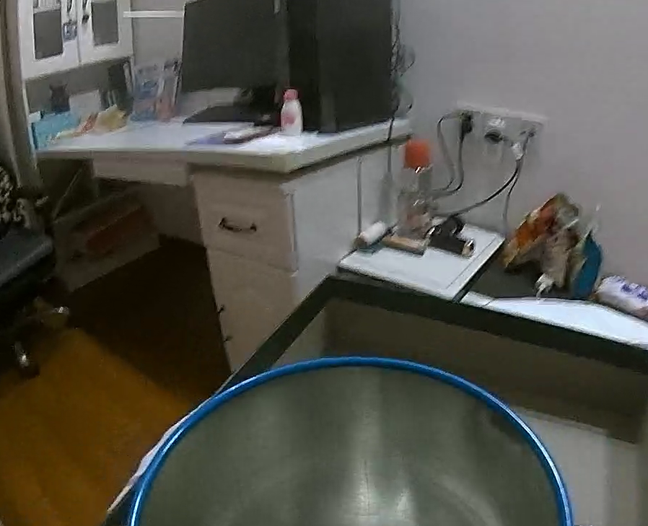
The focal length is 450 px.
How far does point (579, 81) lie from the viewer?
35.05 inches

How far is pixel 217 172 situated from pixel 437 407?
937 mm

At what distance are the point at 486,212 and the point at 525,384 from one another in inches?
39.54

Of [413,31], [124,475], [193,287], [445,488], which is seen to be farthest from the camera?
[193,287]

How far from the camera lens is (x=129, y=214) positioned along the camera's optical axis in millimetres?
2156

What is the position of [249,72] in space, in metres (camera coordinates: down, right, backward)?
(-0.599, -0.234, -1.287)

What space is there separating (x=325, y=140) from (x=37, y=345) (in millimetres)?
1456

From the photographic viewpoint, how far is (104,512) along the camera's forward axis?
89.3 centimetres

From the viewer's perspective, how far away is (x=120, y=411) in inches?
48.17

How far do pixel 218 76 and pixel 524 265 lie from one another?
1111 millimetres

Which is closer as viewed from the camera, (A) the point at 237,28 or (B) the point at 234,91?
(A) the point at 237,28

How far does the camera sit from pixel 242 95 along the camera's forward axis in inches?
58.12

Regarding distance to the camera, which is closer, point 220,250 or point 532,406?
point 532,406

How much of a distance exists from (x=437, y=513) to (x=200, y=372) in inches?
53.98

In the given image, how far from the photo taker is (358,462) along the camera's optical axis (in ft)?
0.359

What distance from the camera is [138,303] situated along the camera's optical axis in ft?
5.900

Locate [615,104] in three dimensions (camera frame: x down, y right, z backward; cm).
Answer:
(-41.3, 67.7, -85.5)

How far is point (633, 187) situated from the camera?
0.892 m

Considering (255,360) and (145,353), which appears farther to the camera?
(145,353)

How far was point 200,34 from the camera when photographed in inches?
53.55

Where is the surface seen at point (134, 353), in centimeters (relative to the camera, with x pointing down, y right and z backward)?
(30.3, -68.8, -148.3)

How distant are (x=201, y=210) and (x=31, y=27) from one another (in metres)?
1.410

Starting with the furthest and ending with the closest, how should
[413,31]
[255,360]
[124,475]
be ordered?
[413,31], [124,475], [255,360]
